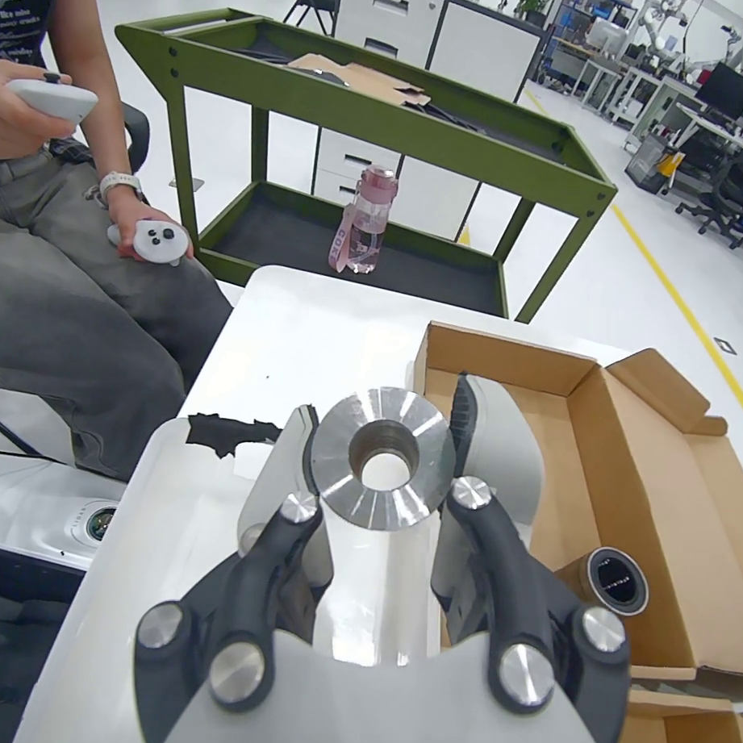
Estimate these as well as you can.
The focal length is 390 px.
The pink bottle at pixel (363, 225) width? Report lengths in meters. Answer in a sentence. The true width of the pink bottle at pixel (363, 225) is 0.099 meters.
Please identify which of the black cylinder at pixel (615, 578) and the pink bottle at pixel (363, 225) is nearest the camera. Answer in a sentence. Between the black cylinder at pixel (615, 578) and the pink bottle at pixel (363, 225), the one more in the foreground is the black cylinder.
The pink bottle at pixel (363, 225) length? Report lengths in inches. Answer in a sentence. The object referred to as the pink bottle at pixel (363, 225) is roughly 8.9 inches long.
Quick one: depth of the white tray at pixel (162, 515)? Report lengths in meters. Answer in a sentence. Along the camera's viewing axis, the white tray at pixel (162, 515) is 0.311 meters out.
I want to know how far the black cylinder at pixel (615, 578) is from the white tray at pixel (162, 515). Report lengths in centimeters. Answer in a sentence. From the black cylinder at pixel (615, 578) to the white tray at pixel (162, 515) it is 37.0 centimeters.
